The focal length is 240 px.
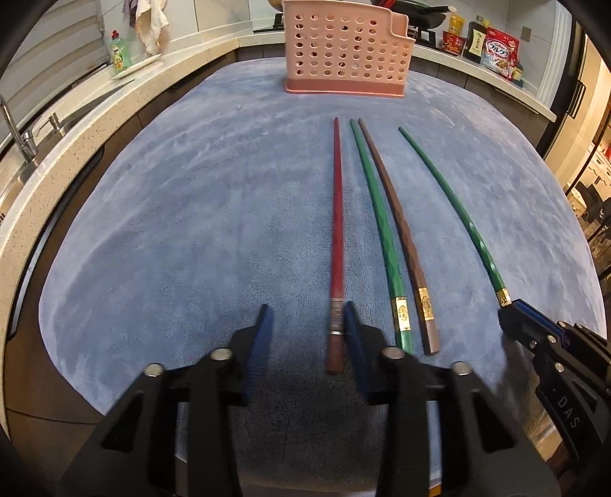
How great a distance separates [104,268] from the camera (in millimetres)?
133

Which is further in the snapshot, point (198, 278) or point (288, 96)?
point (288, 96)

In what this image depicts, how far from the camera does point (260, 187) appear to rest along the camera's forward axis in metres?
0.173

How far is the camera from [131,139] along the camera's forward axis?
0.286 m

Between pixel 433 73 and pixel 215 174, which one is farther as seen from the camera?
pixel 433 73

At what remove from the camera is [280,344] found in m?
0.114

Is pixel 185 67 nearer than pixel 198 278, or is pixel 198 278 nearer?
pixel 198 278

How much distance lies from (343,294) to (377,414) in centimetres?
7.0

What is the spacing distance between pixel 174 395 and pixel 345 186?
0.553 ft

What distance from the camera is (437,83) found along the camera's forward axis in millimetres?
383

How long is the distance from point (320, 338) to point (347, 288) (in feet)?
0.106

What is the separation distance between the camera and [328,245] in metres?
0.145

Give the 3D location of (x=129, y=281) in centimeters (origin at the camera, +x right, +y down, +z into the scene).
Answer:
(-12.3, 2.4, 12.9)

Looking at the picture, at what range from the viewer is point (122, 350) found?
10.4cm

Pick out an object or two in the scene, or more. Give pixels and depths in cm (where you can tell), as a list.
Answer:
- red chopstick (336,229): 15.2 cm
- blue-grey cloth (172,229): 15.2 cm
- dish soap bottle (120,53)
- brown chopstick (403,227): 15.0 cm

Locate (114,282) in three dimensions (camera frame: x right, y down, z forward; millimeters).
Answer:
(-140, 25, 128)

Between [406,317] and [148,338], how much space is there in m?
0.151

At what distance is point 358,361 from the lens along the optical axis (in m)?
0.082
